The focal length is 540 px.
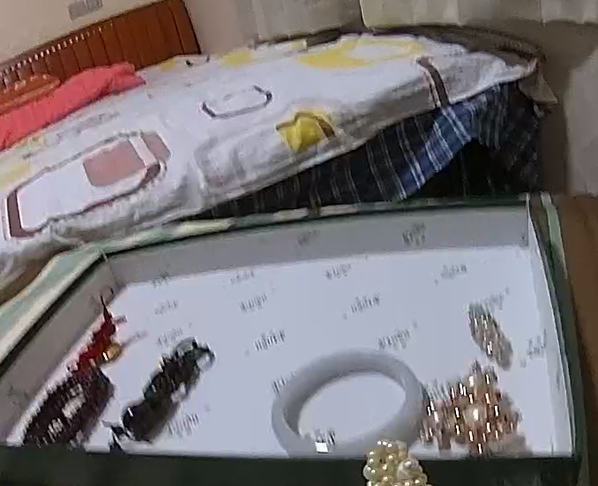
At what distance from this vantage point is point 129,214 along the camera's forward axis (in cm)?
71.4

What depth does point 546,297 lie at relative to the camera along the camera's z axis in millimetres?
247

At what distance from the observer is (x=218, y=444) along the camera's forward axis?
0.797 feet

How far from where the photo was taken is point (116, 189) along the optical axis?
74.9 cm

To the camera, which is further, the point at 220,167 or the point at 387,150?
the point at 387,150

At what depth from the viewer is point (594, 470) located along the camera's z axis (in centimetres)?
17.3

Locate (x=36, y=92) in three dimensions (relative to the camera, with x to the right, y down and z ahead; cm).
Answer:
(-114.3, -71.9, 211.4)

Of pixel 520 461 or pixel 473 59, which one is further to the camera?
pixel 473 59

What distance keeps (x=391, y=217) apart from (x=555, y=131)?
29.97 inches

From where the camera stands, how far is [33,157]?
1.09 m

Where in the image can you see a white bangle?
(349,398)

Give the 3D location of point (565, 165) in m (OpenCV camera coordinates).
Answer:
(0.502, -0.175, 0.960)

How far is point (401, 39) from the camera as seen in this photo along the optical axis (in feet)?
3.59

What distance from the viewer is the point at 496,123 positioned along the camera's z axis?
884 millimetres

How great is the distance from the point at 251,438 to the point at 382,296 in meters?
0.12

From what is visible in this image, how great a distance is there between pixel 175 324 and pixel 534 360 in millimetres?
232

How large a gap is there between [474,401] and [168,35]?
2816 mm

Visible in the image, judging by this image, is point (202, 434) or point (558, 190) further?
point (558, 190)
